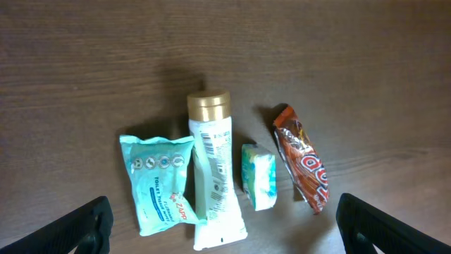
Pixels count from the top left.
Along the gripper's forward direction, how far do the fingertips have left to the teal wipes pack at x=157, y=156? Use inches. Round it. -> 6 inches
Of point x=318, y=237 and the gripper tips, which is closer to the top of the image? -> the gripper tips
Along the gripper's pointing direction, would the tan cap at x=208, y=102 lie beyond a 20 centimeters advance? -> nope
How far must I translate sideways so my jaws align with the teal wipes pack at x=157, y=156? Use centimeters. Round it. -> 8 centimeters to the left
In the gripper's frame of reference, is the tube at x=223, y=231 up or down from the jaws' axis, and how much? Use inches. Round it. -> 7 inches down
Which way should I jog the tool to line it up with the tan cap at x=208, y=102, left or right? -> left
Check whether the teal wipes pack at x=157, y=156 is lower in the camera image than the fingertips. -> nope
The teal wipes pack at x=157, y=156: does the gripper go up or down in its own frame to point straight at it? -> down
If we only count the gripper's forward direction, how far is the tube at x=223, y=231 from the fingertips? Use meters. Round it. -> 0.14 meters
